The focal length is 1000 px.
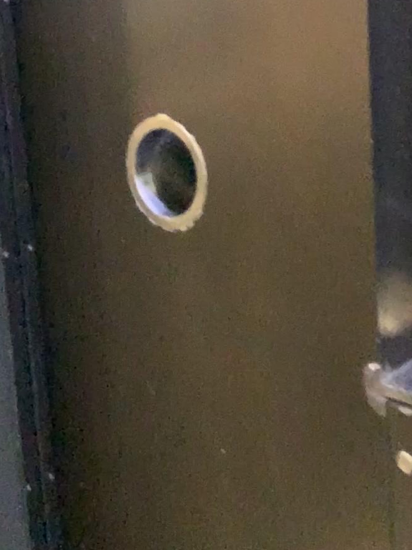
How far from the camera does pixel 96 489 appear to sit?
196 centimetres

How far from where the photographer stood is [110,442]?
6.22 ft

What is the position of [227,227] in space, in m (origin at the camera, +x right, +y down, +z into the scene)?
(0.03, -0.07, 1.54)

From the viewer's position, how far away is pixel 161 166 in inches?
65.9

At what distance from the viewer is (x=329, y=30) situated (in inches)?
51.5

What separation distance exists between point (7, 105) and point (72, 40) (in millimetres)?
185

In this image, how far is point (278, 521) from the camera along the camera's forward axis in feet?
5.38

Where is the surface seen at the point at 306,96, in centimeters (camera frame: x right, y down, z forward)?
(14, -25, 137)

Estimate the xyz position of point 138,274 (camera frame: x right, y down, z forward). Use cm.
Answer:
(-11, 0, 172)

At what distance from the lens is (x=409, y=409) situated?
4.53 feet

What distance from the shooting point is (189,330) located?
167cm

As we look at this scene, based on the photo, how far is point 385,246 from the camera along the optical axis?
1.35 m

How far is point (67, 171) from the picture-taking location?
1.79 meters
